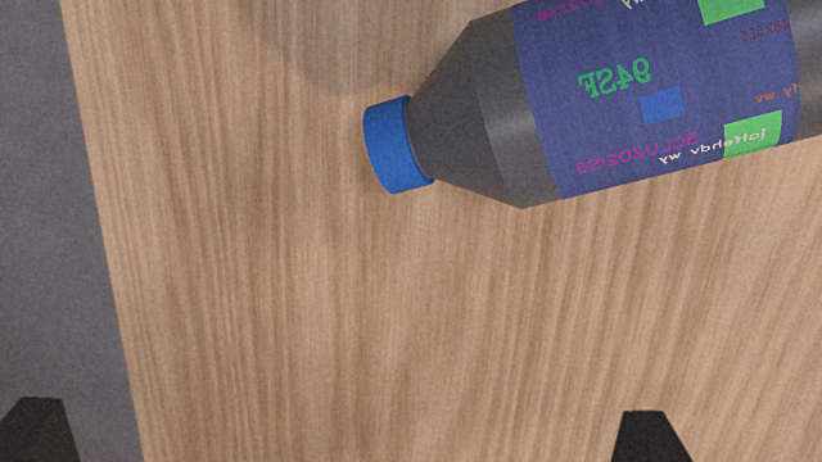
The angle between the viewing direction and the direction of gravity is 29 deg.
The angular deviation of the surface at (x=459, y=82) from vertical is 38 deg.
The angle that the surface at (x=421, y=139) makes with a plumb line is 54 deg.
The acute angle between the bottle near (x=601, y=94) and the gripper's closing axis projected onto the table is 22 deg.
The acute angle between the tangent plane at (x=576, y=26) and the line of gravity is 40 deg.
